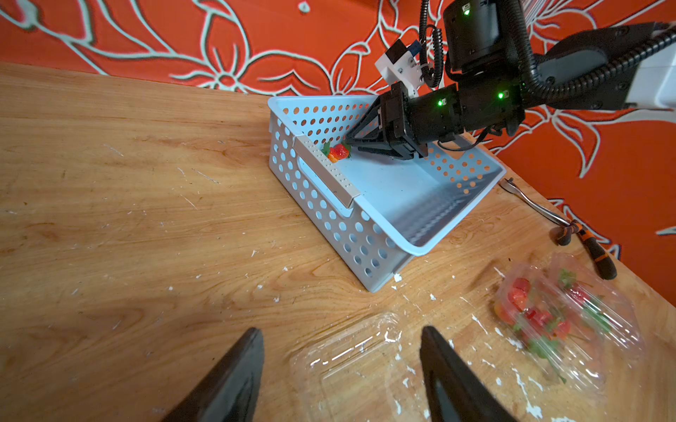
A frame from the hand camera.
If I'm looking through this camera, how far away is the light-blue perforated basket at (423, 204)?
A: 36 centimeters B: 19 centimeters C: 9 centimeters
A
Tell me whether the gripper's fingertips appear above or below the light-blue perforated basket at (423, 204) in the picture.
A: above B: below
B
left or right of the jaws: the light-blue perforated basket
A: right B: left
A
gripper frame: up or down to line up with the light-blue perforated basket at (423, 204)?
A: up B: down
B
